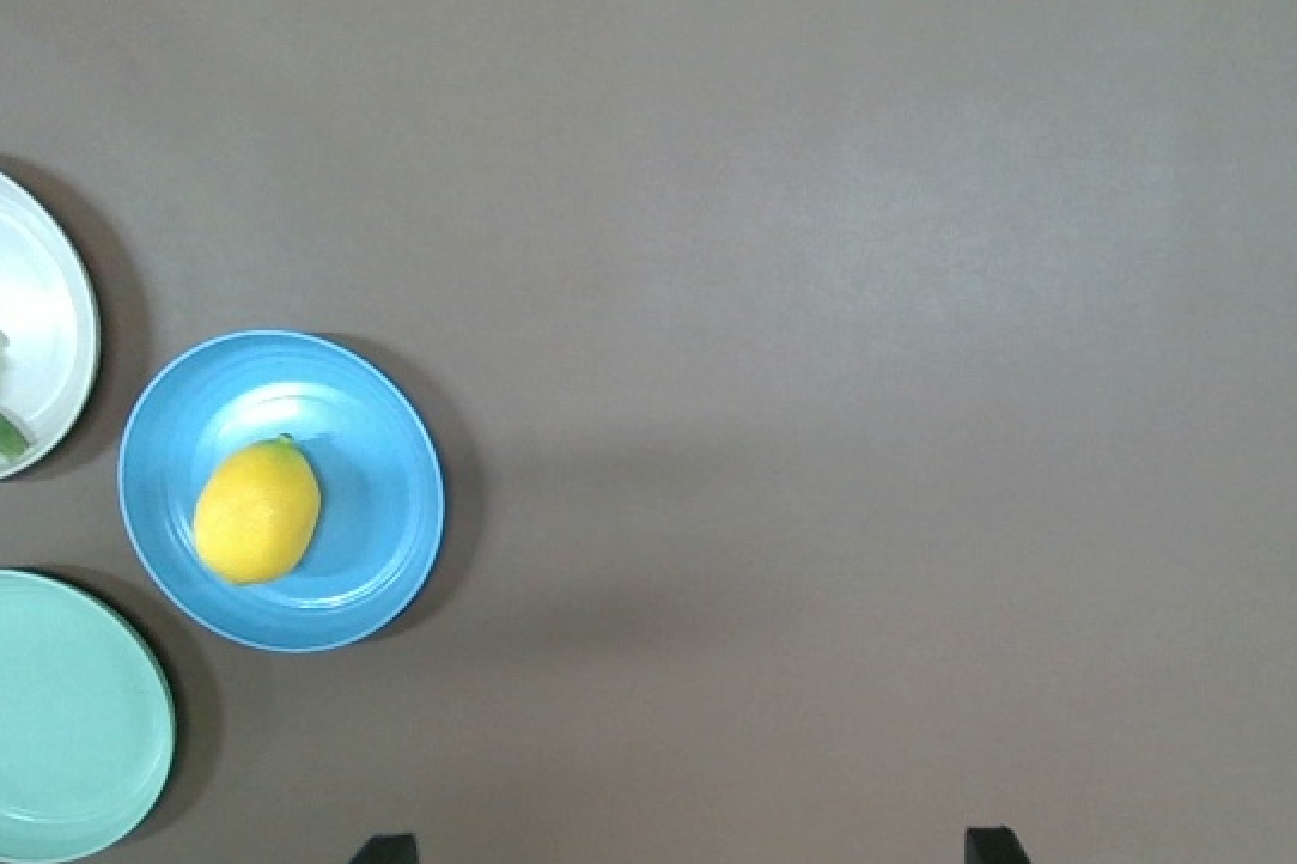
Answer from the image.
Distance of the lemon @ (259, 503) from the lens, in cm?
51.1cm.

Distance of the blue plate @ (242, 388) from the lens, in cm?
56.0cm.

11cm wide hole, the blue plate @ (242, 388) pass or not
No.

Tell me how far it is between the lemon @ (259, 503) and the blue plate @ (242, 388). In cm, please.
9.3cm.

